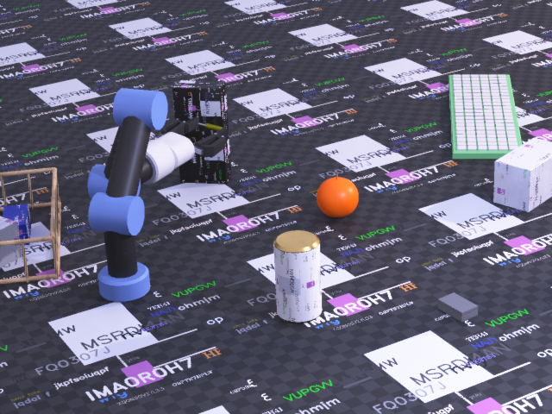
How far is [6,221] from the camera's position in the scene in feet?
6.666

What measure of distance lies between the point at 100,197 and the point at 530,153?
75.8cm

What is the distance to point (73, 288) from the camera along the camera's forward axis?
6.399 feet

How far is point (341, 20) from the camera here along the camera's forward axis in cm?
316.9

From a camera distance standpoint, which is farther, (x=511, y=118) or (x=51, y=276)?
(x=511, y=118)

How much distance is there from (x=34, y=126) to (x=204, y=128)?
51.1 centimetres

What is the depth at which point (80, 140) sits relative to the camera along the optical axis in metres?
2.511

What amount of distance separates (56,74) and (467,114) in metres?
0.973

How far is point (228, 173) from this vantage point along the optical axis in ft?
7.533

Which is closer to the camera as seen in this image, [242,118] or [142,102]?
[142,102]

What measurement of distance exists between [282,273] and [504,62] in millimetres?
1219

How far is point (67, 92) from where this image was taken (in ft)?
9.087

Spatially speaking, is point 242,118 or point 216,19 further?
point 216,19

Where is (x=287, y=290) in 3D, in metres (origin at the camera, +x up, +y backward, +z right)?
(-0.119, -1.800, 0.017)

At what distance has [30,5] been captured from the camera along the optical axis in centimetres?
342.2

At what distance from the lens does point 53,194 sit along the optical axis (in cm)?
209.5

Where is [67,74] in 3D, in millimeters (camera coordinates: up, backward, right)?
(303, -2882, -477)
